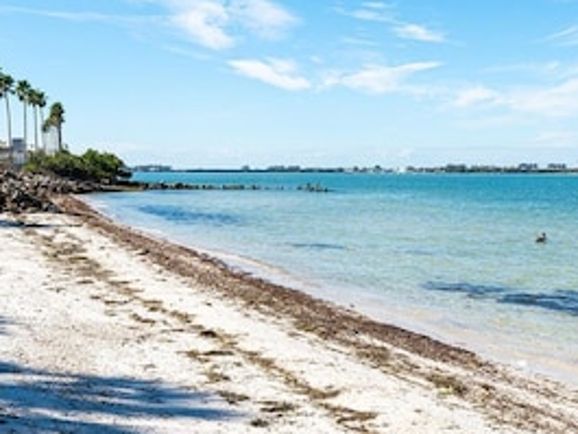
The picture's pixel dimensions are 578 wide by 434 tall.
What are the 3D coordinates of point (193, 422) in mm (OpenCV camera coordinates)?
(-1094, 2410, 8329)

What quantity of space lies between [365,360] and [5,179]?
60012 mm

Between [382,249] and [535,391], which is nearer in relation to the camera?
[535,391]

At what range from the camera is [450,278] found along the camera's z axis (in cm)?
2783

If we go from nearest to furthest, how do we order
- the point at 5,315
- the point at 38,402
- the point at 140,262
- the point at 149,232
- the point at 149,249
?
the point at 38,402 < the point at 5,315 < the point at 140,262 < the point at 149,249 < the point at 149,232

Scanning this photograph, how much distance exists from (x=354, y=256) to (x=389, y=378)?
2448 cm

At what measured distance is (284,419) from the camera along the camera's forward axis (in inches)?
340

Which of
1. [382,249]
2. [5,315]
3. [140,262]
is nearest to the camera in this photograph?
[5,315]

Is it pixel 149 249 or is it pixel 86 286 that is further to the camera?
pixel 149 249

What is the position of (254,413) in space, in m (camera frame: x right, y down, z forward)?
(-0.41, 2.48, 8.85)

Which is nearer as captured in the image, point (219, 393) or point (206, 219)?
point (219, 393)

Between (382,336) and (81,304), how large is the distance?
268 inches

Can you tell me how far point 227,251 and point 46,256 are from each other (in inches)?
522

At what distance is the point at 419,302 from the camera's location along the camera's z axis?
2263cm

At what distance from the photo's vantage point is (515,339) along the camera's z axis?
17.2 meters

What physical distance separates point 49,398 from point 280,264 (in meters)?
23.4

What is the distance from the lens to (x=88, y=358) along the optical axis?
36.2 feet

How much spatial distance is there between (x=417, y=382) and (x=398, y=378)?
33cm

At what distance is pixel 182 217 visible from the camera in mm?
67573

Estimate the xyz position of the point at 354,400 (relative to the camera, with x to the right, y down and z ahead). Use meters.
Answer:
(0.94, 2.56, 9.65)

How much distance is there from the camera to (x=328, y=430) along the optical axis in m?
8.29

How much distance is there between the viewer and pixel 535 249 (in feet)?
124

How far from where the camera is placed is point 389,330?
1703 centimetres
